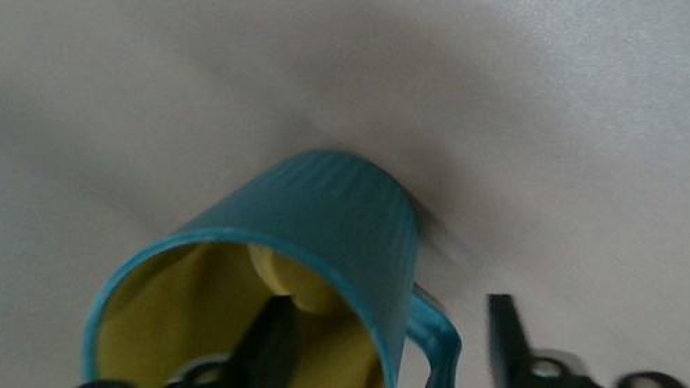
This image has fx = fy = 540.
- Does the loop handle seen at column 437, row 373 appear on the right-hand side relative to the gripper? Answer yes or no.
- yes
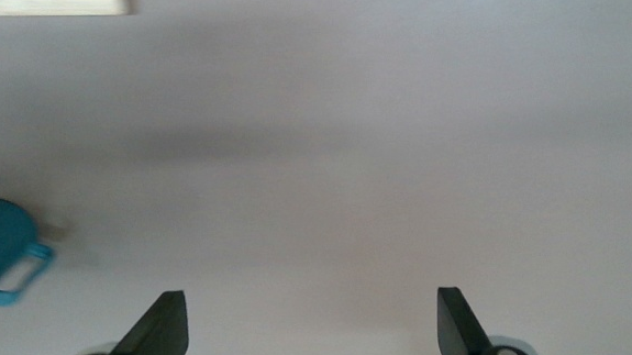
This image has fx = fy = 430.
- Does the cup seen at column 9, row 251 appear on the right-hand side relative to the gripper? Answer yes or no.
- no
